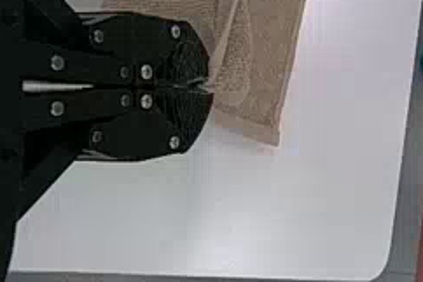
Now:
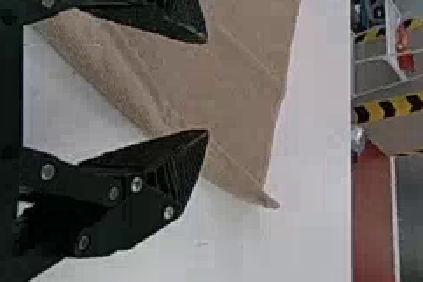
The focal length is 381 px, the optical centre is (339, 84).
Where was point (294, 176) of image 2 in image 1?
[325, 45]
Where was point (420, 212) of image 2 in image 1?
out of view
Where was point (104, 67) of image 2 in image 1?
out of view
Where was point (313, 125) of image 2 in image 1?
out of view
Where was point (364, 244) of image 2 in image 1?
out of view
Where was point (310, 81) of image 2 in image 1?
out of view
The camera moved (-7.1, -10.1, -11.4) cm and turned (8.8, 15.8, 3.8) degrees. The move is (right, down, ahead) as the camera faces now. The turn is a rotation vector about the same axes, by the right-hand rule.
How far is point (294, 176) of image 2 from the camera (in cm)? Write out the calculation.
Same point in image 1: (325, 45)
Lens distortion: small
Without the rotation = (325, 45) rotated by (-8.8, -15.8, -3.8) degrees = (215, 108)
Parallax in x = 215 - 294 = -79 px
Pixels from centre = 215 - 339 = -124 px
Depth = (focal length × move right - pixels from centre × move ahead) / parallax = (381 × (-7.1) - (-124) × (-11.4)) / (-79) = (-2705.1 - 1413.6) / (-79) = -4118.7 / (-79) = 52.1 cm
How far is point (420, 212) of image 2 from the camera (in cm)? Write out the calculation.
Same point in image 1: out of view, so can't triangulate
Estimated depth ≈ 374.2 cm
